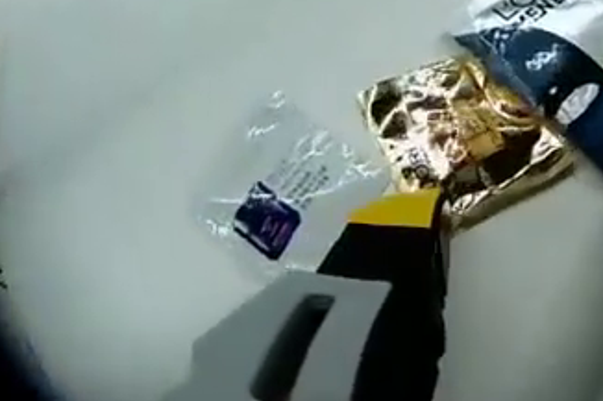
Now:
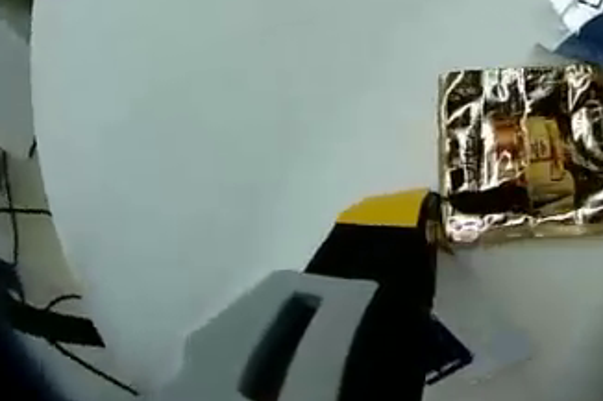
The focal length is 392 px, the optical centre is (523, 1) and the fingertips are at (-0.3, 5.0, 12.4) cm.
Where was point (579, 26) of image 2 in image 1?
[485, 29]
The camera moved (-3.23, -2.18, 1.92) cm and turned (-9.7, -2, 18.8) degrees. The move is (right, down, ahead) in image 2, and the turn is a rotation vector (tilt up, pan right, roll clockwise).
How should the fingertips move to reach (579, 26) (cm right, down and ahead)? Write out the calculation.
In image 1: (485, 29)
Lens distortion: small
Corrected for the turn = (485, 29) rotated by (9.7, 2, -18.8) degrees = (499, -28)
Shift in x = 499 - 579 = -80 px
Pixels from centre = 499 - 523 = -24 px
Depth = (focal length · move right - pixels from centre · move ahead) / shift = (392 · (-3.23) - (-24) · 1.92) / (-80) = (-1266.16 - (-46.08)) / (-80) = -1220.08 / (-80) = 15.3 cm
Right of the camera = (x - centre x) · depth / focal length = (579 - 523) · 15.3 / 392 = 2.2 cm
Down from the camera = (y - centre y) · depth / focal length = (26 - 1) · 15.3 / 392 = 1.0 cm
Offset = (right, down, depth) - fingertips = (2.2, 1.0, 15.3) - (-0.3, 5.0, 12.4) = (2.5, -4.0, 2.9) cm
Would closing now pinch that exact spot? no
